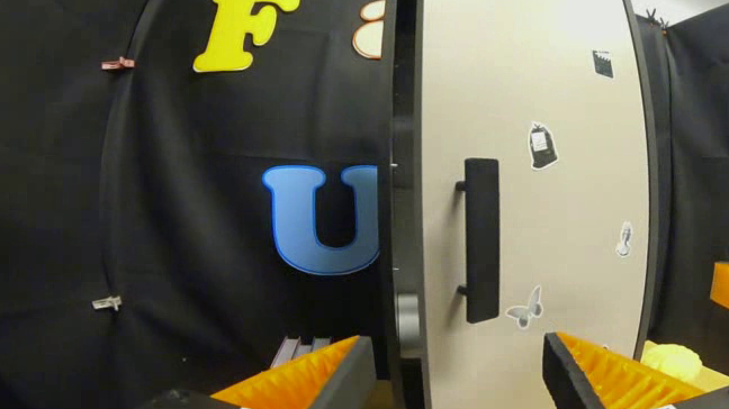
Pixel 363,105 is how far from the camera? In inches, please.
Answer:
About 34.4in from the camera.
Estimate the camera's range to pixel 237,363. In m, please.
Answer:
Its depth is about 0.909m.
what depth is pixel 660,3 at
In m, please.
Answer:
It's about 0.820m away.
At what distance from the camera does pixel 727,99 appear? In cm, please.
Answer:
Estimated at 64.4cm.
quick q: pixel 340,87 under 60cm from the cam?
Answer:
No.
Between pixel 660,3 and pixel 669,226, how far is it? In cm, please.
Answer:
roughly 100.7cm
